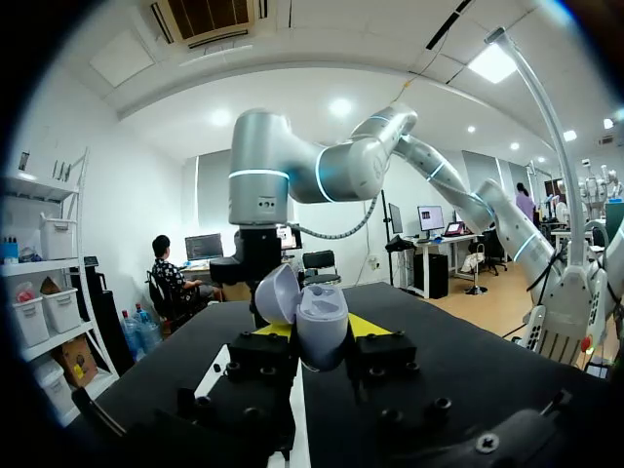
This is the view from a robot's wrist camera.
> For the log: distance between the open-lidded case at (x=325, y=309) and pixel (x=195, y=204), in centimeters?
339.3 cm.
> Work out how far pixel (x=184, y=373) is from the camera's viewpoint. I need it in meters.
0.233 m.
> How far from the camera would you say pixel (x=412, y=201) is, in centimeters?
297.8 cm.
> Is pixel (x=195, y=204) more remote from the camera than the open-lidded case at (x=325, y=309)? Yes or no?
Yes.
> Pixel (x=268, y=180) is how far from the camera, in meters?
0.276 m.
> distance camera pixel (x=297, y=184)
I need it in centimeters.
33.1 cm.
